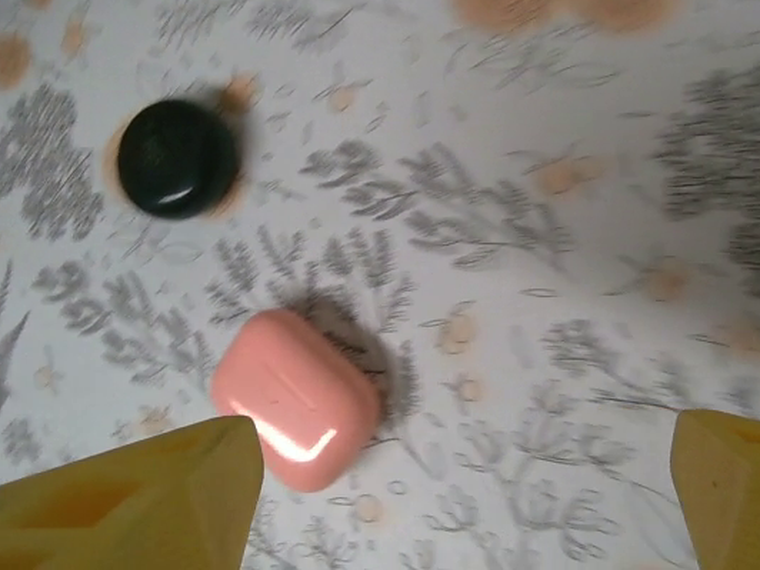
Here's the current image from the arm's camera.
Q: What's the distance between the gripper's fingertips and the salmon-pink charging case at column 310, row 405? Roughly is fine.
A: Distance is 4 inches.
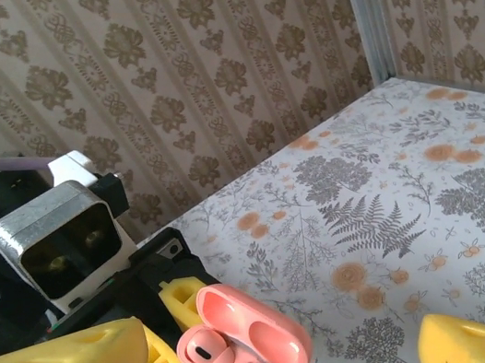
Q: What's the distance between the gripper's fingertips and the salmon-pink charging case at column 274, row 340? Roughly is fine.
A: Distance is 2 inches.
